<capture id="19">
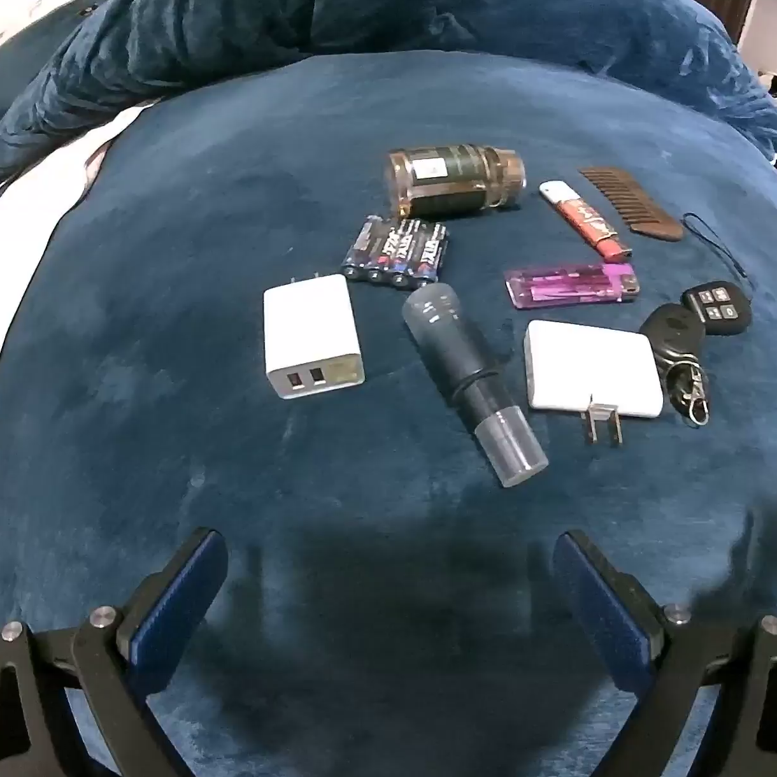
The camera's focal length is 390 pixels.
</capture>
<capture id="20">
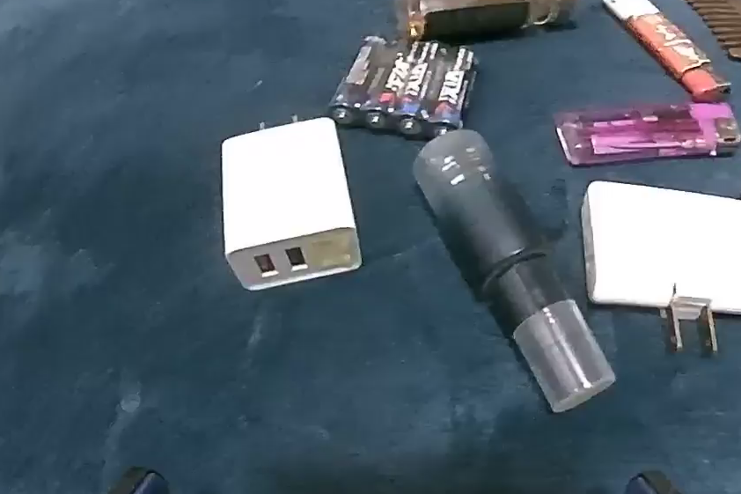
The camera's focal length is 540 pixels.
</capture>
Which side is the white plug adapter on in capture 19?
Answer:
right
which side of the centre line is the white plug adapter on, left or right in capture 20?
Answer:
right
